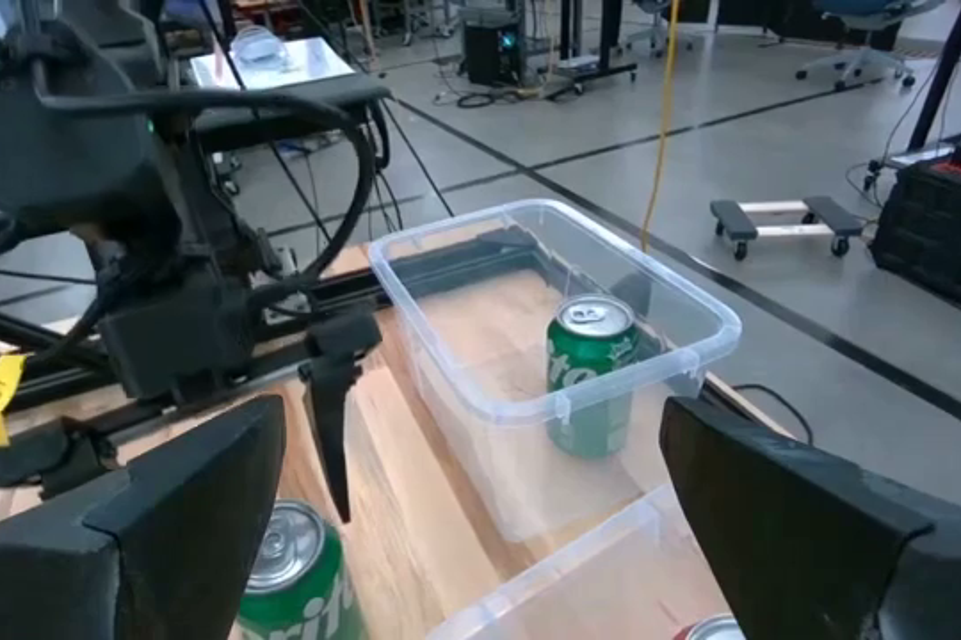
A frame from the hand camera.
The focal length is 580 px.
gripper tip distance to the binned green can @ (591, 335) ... 0.31m.
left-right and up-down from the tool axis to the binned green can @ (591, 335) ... Right by 0.11m, down by 0.09m.
